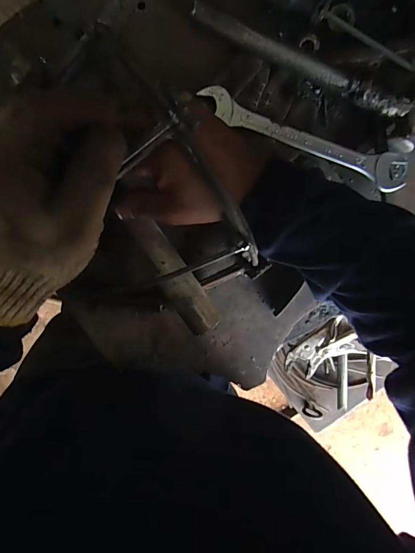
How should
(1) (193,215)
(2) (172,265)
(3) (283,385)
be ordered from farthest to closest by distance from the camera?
(3) (283,385) > (2) (172,265) > (1) (193,215)

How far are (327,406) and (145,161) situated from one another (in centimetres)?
64.8

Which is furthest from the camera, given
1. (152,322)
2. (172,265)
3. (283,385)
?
(283,385)

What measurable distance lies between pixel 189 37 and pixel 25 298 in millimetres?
273

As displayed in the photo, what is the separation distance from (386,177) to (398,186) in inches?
0.56

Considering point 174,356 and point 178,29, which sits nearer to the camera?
point 178,29

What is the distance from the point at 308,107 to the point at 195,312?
22.7 centimetres

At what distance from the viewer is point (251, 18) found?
14.30 inches

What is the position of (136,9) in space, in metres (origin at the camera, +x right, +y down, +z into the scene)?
(-0.066, -0.246, 0.336)

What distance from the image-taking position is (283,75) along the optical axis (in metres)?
0.359

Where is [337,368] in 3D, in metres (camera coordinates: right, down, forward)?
(0.245, 0.174, 0.719)

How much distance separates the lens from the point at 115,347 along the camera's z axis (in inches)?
15.21

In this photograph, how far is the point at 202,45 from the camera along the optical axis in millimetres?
337

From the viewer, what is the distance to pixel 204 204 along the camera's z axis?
0.910ft

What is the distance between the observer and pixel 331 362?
722 mm

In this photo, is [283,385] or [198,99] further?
[283,385]

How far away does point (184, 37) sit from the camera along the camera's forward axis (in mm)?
335

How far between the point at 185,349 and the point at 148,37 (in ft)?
0.994

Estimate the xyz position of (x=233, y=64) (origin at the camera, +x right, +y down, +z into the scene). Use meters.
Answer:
(0.024, -0.195, 0.341)

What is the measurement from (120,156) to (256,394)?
48.91 inches

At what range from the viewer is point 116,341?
0.385 meters

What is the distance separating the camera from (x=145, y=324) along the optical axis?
0.382m

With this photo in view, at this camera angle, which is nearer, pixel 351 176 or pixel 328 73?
pixel 328 73
